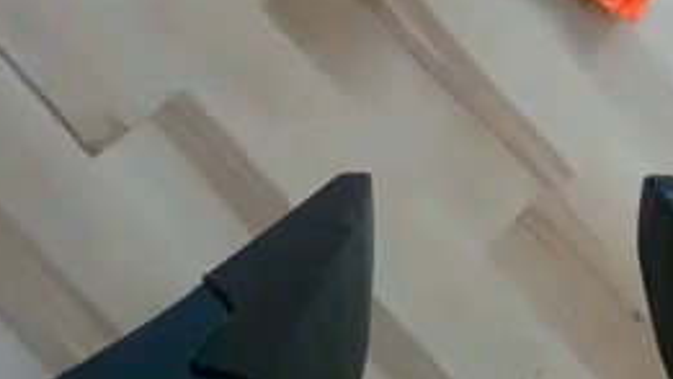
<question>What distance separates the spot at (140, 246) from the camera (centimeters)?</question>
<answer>roughly 31.8 cm</answer>
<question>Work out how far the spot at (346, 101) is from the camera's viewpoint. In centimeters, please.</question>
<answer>roughly 34.3 cm</answer>
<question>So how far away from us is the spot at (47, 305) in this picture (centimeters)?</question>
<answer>roughly 30.9 cm</answer>
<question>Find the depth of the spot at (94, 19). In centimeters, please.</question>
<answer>roughly 32.9 cm</answer>
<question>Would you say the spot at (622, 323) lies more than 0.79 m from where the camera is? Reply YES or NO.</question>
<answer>NO</answer>
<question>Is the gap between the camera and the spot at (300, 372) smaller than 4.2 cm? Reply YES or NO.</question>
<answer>NO</answer>
